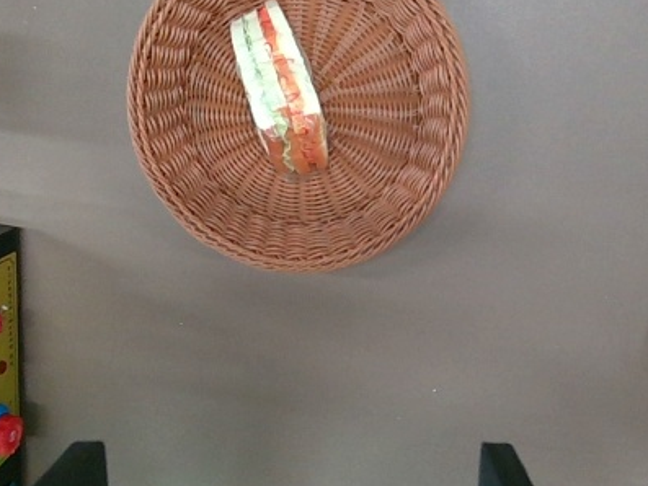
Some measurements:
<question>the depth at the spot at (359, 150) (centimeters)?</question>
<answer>~59.1 centimeters</answer>
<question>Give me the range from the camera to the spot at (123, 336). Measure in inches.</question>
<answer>~26.9 inches</answer>
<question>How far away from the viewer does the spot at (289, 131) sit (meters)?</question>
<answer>~0.493 meters</answer>
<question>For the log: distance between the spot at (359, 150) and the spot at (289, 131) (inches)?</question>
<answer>~4.5 inches</answer>
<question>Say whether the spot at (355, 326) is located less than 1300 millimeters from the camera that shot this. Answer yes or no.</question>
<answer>yes</answer>
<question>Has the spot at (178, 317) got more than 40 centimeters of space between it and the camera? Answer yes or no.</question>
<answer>yes</answer>
